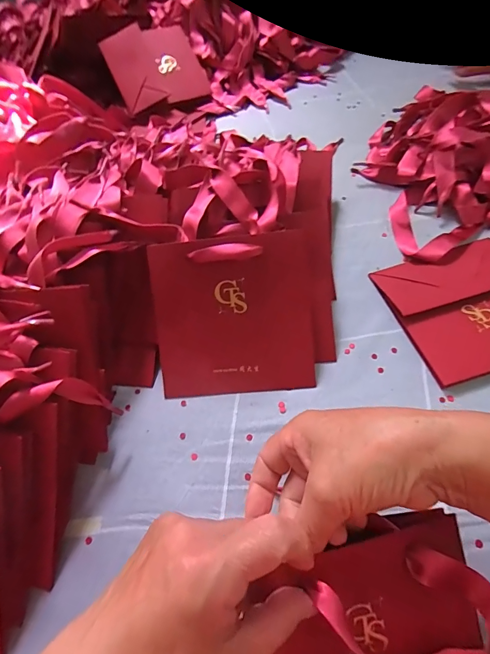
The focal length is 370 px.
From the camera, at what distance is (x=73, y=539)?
28.2 centimetres

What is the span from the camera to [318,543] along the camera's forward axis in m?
0.200

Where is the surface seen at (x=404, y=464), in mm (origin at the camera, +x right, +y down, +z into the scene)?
(79, 68, 181)

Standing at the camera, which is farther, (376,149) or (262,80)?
(262,80)

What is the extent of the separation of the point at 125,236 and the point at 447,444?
29.3cm

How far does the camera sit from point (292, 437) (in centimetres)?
22.9

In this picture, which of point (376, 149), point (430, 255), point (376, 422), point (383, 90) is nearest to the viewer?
point (376, 422)

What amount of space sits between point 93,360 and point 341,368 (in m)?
0.213

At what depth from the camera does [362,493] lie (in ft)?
0.596

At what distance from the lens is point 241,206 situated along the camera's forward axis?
1.068 ft

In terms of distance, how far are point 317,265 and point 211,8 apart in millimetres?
601

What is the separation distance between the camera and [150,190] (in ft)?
1.162

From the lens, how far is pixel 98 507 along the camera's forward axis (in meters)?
0.295

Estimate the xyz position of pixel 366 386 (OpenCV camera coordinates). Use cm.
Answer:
(10.8, 5.3, 32.6)

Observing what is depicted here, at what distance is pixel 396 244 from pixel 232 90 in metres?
0.441

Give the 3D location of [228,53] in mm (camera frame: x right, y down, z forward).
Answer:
(-30, -488, 655)

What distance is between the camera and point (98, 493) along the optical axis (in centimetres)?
30.0

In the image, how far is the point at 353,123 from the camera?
561mm

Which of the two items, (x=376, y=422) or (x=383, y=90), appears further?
(x=383, y=90)

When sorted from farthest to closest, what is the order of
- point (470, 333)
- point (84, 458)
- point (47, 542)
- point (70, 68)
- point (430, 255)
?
1. point (70, 68)
2. point (430, 255)
3. point (470, 333)
4. point (84, 458)
5. point (47, 542)

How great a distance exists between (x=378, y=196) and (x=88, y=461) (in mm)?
435

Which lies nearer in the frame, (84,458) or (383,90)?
(84,458)

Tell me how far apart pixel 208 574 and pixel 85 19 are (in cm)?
96.8
